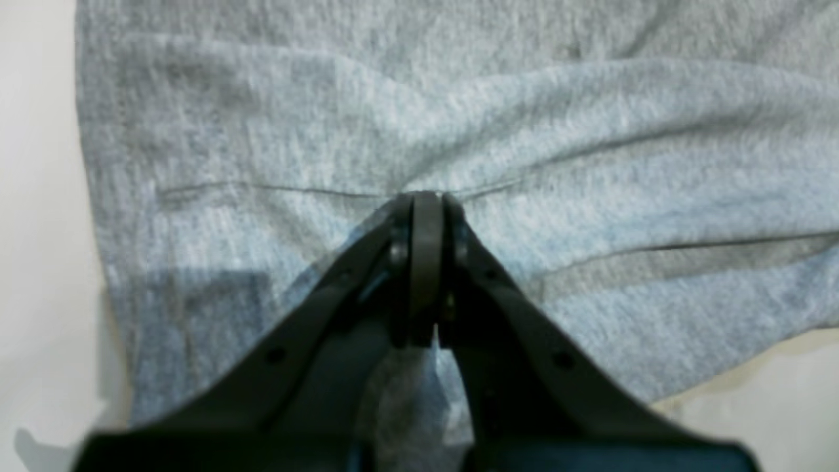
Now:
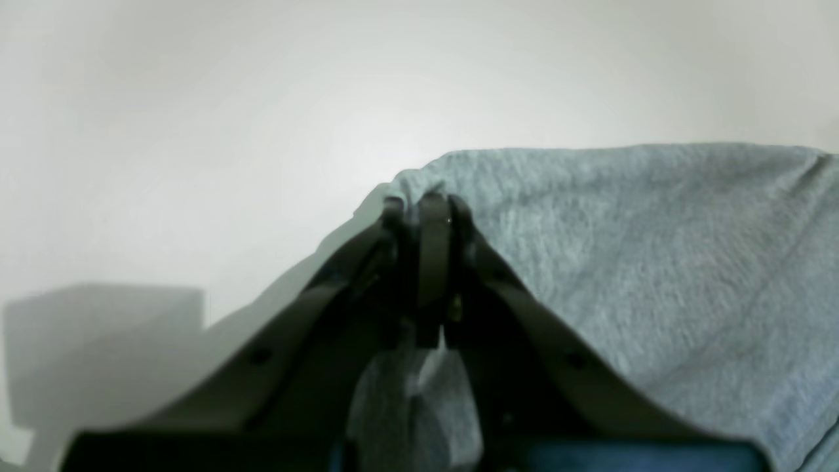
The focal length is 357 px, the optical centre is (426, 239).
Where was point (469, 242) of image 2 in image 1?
on the gripper
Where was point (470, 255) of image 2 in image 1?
on the gripper
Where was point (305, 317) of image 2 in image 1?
on the gripper
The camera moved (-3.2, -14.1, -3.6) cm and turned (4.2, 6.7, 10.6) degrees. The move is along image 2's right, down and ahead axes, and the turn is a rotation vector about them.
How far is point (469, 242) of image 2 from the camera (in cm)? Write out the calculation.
In image 1: it moves with the camera, so can't triangulate
Depth ≈ 9.7 cm
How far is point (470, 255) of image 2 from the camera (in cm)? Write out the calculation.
In image 1: it moves with the camera, so can't triangulate
Depth ≈ 9.4 cm
